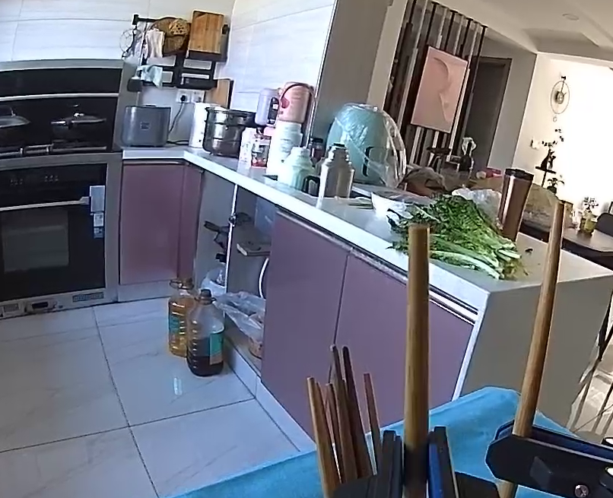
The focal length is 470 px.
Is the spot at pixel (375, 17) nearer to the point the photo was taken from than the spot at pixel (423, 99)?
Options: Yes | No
Yes
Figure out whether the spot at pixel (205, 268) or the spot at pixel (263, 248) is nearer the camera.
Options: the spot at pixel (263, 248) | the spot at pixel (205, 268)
the spot at pixel (263, 248)
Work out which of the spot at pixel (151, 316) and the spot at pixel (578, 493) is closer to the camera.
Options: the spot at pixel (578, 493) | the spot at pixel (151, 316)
the spot at pixel (578, 493)
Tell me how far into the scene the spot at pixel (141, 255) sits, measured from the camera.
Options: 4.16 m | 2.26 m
2.26 m
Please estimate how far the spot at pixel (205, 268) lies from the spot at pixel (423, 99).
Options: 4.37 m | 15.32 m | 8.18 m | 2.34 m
2.34 m
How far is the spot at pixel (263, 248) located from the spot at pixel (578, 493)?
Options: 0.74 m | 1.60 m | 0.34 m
1.60 m
